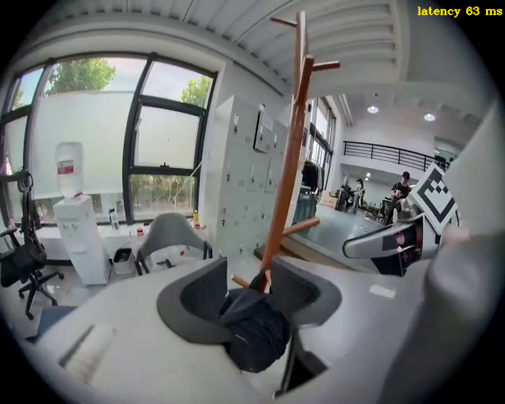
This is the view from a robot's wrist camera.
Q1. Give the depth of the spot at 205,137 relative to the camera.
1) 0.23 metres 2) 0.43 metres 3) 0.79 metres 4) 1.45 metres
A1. 4) 1.45 metres

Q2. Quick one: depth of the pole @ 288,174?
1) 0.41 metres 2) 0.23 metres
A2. 2) 0.23 metres

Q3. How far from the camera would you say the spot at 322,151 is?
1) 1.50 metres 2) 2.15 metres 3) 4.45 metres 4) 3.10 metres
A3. 3) 4.45 metres

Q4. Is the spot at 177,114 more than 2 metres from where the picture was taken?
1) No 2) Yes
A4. 1) No

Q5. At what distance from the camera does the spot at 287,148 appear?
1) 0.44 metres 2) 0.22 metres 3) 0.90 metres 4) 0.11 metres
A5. 2) 0.22 metres

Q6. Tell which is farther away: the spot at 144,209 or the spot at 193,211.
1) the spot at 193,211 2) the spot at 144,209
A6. 1) the spot at 193,211

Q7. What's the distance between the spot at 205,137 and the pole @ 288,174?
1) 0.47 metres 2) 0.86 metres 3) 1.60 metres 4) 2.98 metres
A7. 3) 1.60 metres

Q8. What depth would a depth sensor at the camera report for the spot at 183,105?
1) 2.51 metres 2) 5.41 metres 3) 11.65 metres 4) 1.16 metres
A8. 4) 1.16 metres

